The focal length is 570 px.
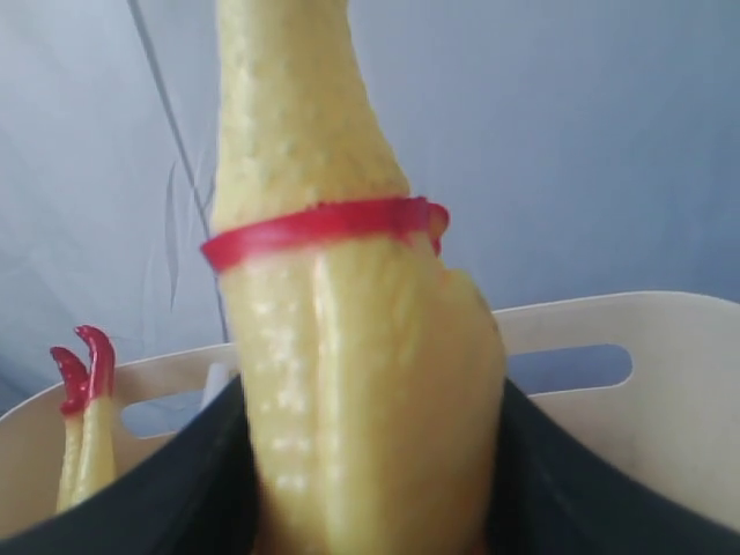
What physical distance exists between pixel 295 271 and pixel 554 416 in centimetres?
26.6

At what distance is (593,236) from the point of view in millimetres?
417

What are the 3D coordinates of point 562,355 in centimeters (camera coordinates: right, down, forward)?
(15.0, 8.0, 44.3)

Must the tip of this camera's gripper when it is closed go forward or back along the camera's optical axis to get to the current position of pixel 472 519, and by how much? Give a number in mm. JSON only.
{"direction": "back", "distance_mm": 35}

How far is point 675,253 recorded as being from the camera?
16.49 inches

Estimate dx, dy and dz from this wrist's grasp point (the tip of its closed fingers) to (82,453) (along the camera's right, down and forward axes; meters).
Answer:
(-0.143, 0.069, 0.169)

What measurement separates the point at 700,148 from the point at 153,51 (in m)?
0.370

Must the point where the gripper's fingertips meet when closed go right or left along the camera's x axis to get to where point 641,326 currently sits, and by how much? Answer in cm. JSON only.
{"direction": "right", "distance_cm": 13.2}

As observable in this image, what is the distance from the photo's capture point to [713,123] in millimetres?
374

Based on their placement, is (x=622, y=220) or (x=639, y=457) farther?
(x=622, y=220)

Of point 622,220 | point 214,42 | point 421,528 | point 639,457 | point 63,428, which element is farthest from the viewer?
point 622,220

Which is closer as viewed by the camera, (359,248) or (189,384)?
(359,248)

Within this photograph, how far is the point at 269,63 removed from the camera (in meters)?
0.087

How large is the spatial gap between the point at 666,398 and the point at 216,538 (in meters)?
0.269

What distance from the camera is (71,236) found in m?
0.474

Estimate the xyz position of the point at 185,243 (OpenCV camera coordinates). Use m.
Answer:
(-0.147, -0.007, 0.459)

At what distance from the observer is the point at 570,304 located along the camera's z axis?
0.284m

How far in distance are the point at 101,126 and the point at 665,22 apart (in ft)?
1.257

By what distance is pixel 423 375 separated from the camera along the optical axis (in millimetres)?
78

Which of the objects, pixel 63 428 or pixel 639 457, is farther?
pixel 63 428

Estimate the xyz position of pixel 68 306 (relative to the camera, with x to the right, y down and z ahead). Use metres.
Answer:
(-0.270, 0.049, 0.519)

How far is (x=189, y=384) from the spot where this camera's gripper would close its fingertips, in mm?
245

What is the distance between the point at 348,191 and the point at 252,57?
1.03 inches

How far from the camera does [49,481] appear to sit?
32.0 cm

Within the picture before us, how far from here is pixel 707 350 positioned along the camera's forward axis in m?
0.255

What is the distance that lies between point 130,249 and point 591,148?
0.362 m

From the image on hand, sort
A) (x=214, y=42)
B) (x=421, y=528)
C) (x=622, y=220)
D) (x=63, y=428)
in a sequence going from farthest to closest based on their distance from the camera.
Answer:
1. (x=622, y=220)
2. (x=214, y=42)
3. (x=63, y=428)
4. (x=421, y=528)
